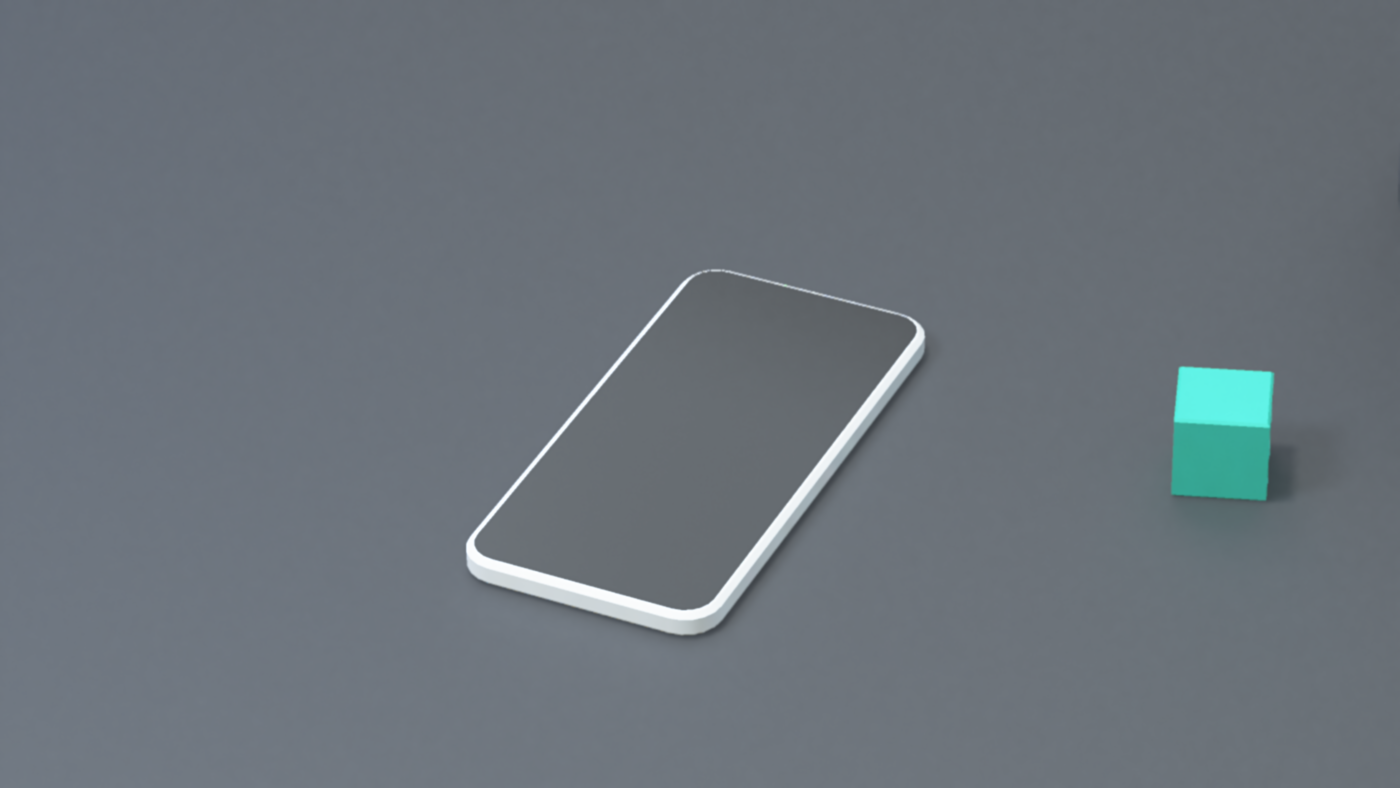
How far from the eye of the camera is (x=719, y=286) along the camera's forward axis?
1.657 m

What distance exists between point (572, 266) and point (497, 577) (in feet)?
0.526

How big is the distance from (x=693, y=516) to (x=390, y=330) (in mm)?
138

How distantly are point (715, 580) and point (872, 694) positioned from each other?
0.059 metres

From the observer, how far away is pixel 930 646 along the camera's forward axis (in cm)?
152.7

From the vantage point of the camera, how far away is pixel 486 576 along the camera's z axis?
1550mm

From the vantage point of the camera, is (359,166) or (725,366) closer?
(725,366)

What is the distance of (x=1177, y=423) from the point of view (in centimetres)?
156.7

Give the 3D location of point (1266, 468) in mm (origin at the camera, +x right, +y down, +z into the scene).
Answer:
(158, 21, 1572)

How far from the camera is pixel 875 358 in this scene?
1.625m

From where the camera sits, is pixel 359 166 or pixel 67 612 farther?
pixel 359 166

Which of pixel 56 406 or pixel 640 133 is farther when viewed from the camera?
pixel 640 133

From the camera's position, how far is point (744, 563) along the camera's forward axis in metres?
1.546

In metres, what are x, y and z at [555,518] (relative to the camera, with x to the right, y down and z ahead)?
(-0.040, 0.035, 1.564)

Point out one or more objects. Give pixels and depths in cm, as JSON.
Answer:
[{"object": "cube", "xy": [1222, 433], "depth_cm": 156.7}]

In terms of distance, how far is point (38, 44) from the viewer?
1789 mm

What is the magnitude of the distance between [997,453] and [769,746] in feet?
0.483

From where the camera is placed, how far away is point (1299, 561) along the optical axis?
1.556 meters
